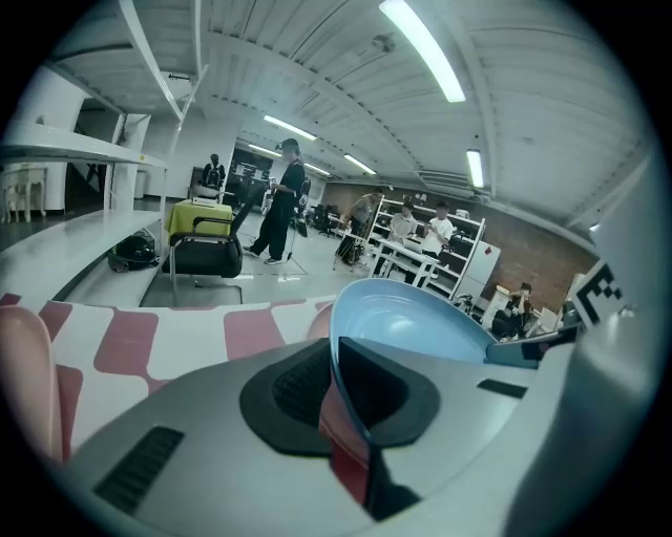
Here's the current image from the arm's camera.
Q1. Judge whether the point at [312, 251] lies more than 6 m away from the camera.
A1. No.

Q2. Which one's further back, the point at [256, 258] or the point at [188, 296]?
A2. The point at [256, 258].

Q3. What is the distance between the camera and the point at [225, 152]?
A3. 3.52 m.

Q4. Quick one: depth of the point at [431, 206]?
A4. 3.95 m.

Q5. How far would I have to move to get from the point at [256, 258] to the point at [225, 152] in a straight line?
A5. 3.99 m.

Q6. So how far away from us is the point at [360, 117] in this picture?
A6. 2.13 m.

Q7. How far does the camera sit from the point at [413, 295]?
A7. 0.19 m.

